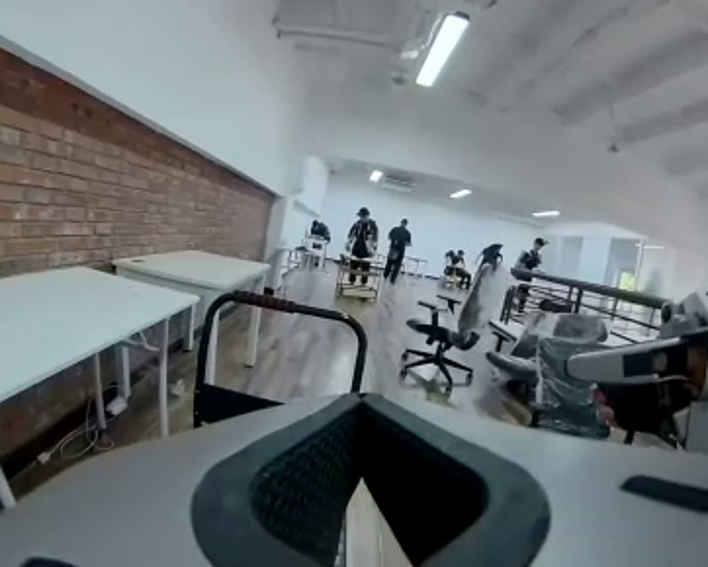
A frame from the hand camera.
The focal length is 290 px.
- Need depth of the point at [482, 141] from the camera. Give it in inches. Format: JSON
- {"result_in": 145.7}
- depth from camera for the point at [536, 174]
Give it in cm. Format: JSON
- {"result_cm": 376.2}
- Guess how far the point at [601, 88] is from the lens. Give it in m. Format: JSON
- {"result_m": 2.536}
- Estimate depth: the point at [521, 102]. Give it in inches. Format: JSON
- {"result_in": 137.6}
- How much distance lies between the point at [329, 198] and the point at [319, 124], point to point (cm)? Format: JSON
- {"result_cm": 159.6}
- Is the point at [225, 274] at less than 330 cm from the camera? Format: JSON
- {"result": true}
